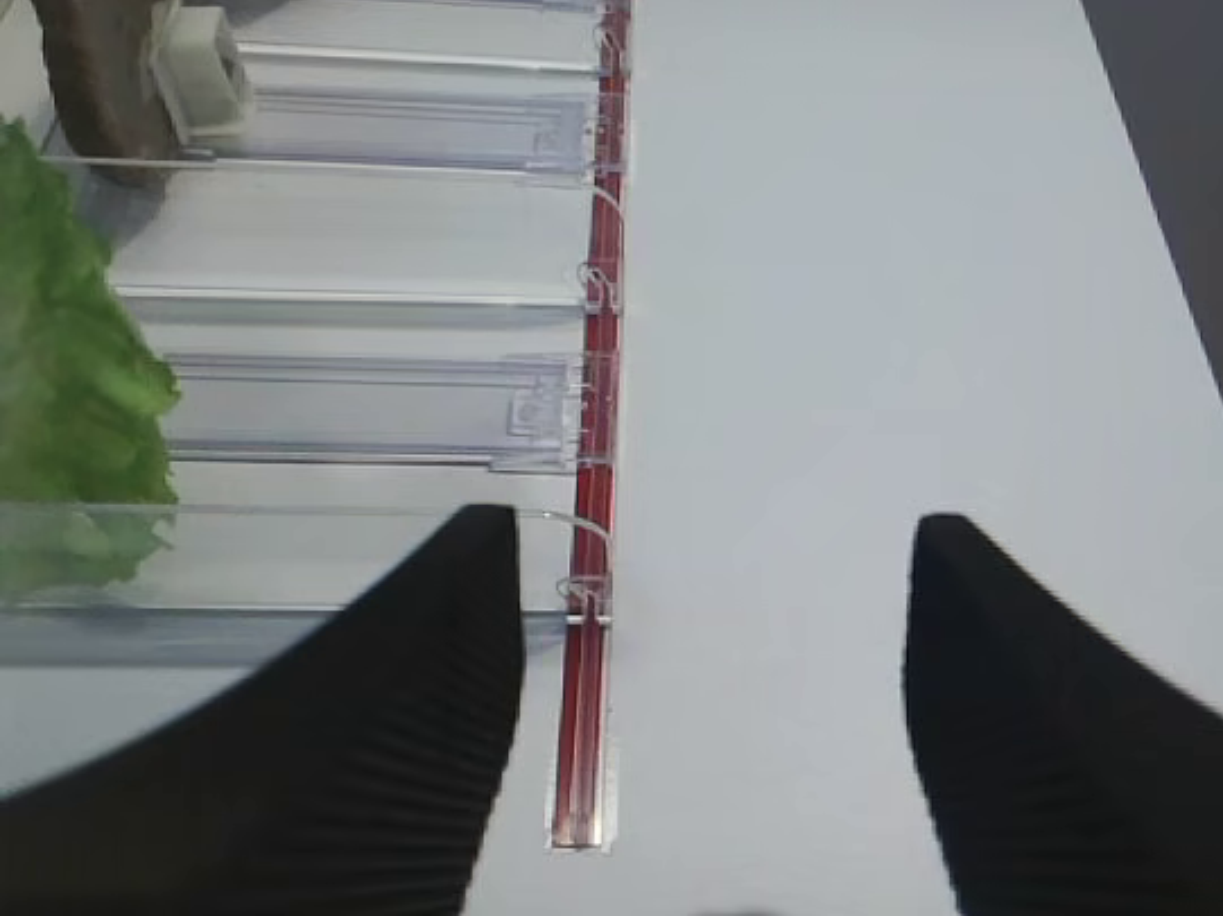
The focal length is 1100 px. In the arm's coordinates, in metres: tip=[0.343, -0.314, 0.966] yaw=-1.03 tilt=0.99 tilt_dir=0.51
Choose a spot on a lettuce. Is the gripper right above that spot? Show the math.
Lettuce: at (87, 394)
Going straight down, the gripper lands at: (694, 865)
Offset right in the image ≈ -0.139 m
Offset up in the image ≈ 0.085 m
Image right, in the arm's axes = (cos(yaw), sin(yaw)) = (cos(-1.03), sin(-1.03)) = (0.515, -0.857)
Image up, in the arm's axes = (-sin(yaw), cos(yaw)) = (0.857, 0.515)
Move = offset right * image right + offset up * image up = -0.139 * (0.515, -0.857) + 0.085 * (0.857, 0.515) = (0.001, 0.163) m
New position = tip + move = (0.343, -0.314) + (0.001, 0.163) = (0.344, -0.151) m
Length of the move = sqrt(0.001^2 + 0.163^2) = 0.163 m
Lined up (within 0.02 m)? 0.163 >= 0.02, so no
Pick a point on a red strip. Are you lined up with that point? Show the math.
Red strip: at (584, 661)
Going straight down, the gripper lands at: (694, 865)
Offset right in the image ≈ -0.030 m
Offset up in the image ≈ 0.049 m
Image right, in the arm's axes = (cos(yaw), sin(yaw)) = (cos(-1.03), sin(-1.03)) = (0.515, -0.857)
Image up, in the arm's axes = (-sin(yaw), cos(yaw)) = (0.857, 0.515)
Move = offset right * image right + offset up * image up = -0.030 * (0.515, -0.857) + 0.049 * (0.857, 0.515) = (0.027, 0.051) m
New position = tip + move = (0.343, -0.314) + (0.027, 0.051) = (0.370, -0.263) m
Length of the move = sqrt(0.027^2 + 0.051^2) = 0.058 m
Lined up (within 0.02 m)? 0.058 >= 0.02, so no
